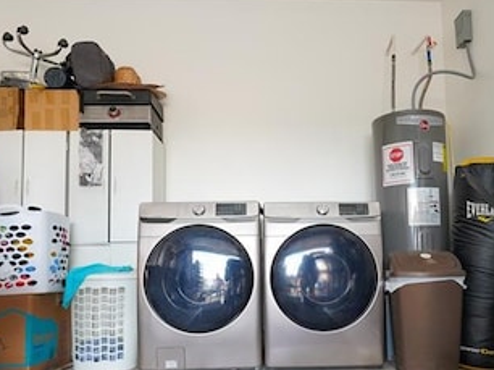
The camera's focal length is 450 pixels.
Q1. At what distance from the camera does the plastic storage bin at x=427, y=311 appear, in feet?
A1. 7.9 feet

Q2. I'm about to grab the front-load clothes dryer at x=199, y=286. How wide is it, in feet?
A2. 2.2 feet

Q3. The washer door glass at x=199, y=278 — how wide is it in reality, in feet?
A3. 2.0 feet

